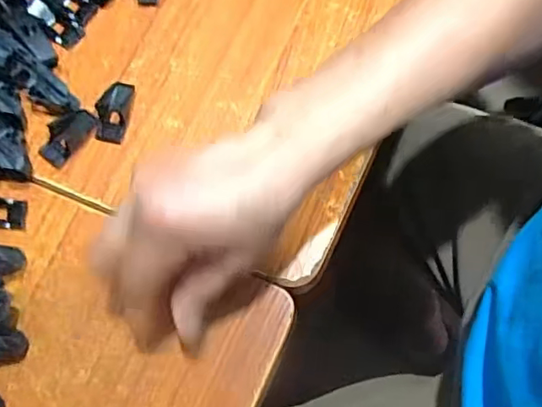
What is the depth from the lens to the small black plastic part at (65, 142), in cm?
36.4
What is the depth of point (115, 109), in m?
0.36
